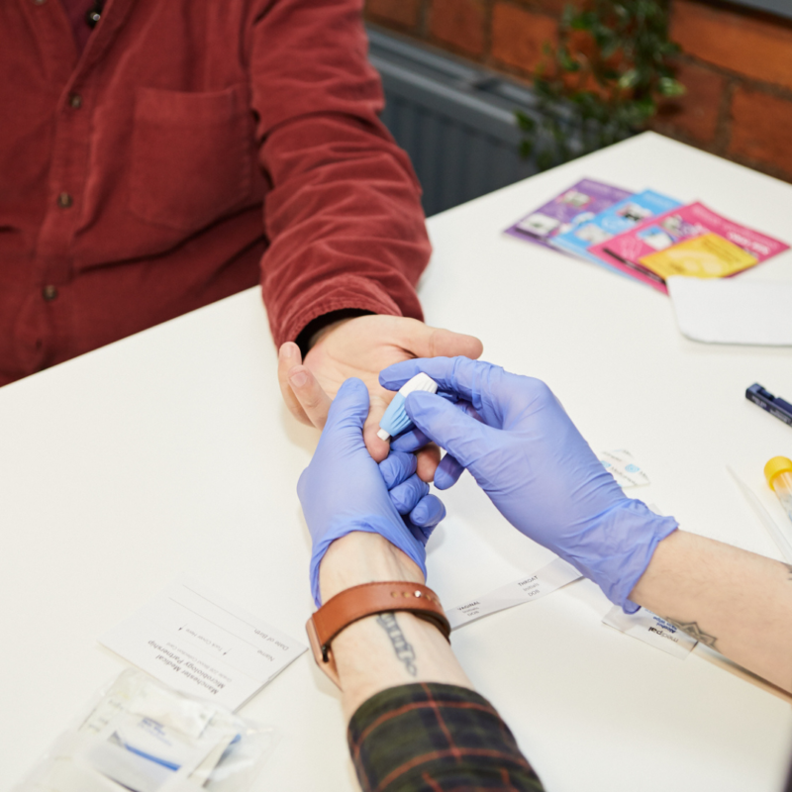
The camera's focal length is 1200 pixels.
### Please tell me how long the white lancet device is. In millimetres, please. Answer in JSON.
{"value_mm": 49}

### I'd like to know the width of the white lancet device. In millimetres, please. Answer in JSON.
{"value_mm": 18}

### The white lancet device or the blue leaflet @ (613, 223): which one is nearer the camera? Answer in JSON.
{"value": "white lancet device"}

